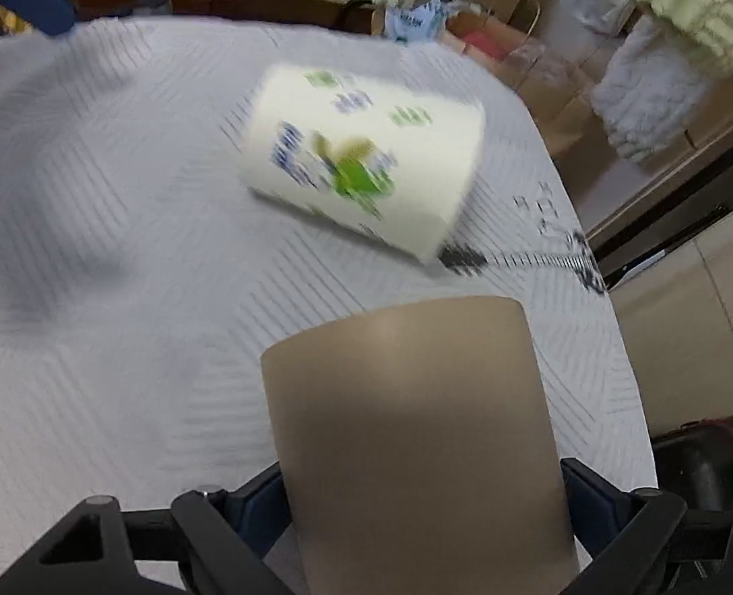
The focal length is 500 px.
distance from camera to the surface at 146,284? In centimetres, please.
It's 17.3 cm away.

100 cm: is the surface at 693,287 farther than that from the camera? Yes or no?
No

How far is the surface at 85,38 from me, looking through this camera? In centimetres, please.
The surface at 85,38 sits about 21.1 cm away.

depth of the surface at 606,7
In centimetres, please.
Approximately 83.4 cm.

